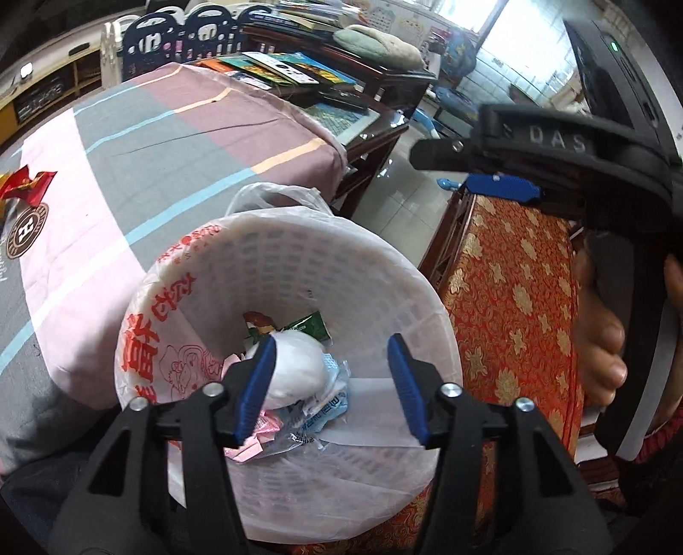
Work out which of the white crumpled ball located at (299, 367) and the surface at (363, 72) is closer to the camera. -> the white crumpled ball located at (299, 367)
Estimate depth: the green wrapper located at (312, 325). (Unit: millimeters) -> 346 mm
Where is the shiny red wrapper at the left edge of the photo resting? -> It is on the table covered with a striped cloth.
If you measured from the camera, how much farther would the surface at (452, 99) be than the surface at (156, 232)? (Unit: millimeters) -> 1040 mm
How far is the surface at (445, 74) away from the white crumpled ball located at (299, 367)? (Unit: millimeters) -> 1997 mm
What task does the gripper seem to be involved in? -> It seems to be putting trash into a lined bin or picking it out.
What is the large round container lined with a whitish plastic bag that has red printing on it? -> A trash bin
